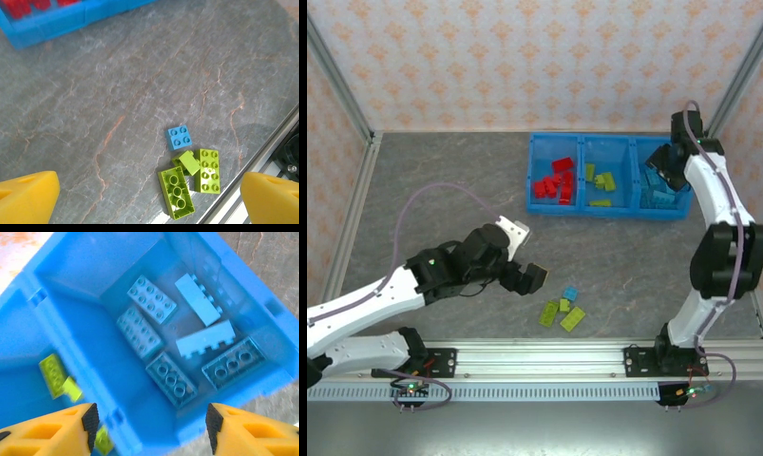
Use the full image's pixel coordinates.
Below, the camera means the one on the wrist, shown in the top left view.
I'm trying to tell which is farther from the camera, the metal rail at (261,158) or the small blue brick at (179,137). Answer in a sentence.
The more distant is the metal rail.
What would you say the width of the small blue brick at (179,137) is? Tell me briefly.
Best guess: 3.7 cm.
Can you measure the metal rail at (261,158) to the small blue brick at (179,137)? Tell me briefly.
Straight line: 17.0 cm.
